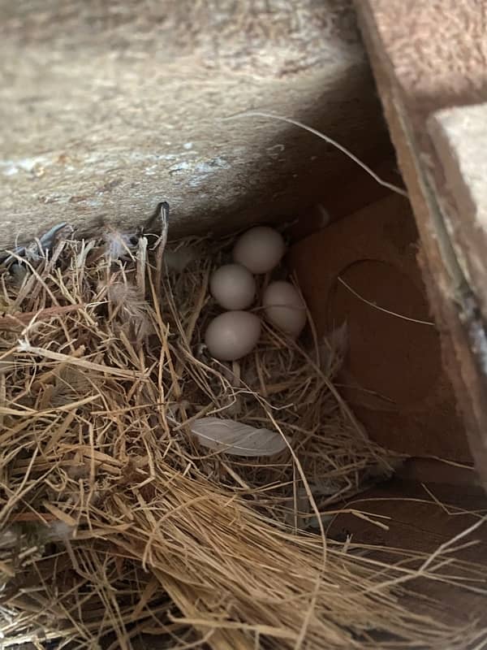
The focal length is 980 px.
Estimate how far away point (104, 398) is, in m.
0.33
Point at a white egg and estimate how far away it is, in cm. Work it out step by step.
Position in the image: (232, 335)
Edge pixels: (208, 348), (260, 319)
Span in pixels = √((260 − 208)² + (348 − 319)²) = 60 px
Real span ≈ 2.2 cm
Distance from the camera = focal length × real span / span in pixels = 980 × 2.2 / 60 = 35.9 cm
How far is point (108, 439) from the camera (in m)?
0.32
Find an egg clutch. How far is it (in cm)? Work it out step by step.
Position in the image: (243, 297)
Edge pixels: (234, 359), (269, 227)
Span in pixels = √((269 − 234)² + (359 − 227)²) = 137 px
Real span ≈ 5.2 cm
Distance from the camera = focal length × real span / span in pixels = 980 × 5.2 / 137 = 37.2 cm
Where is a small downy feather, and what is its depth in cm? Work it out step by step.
Position in the image: (237, 437)
Edge pixels: (191, 428), (286, 446)
Span in pixels = √((286 − 191)² + (446 − 428)²) = 97 px
Real span ≈ 3.5 cm
Distance from the camera = focal length × real span / span in pixels = 980 × 3.5 / 97 = 35.4 cm
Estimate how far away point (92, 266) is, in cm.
34.1
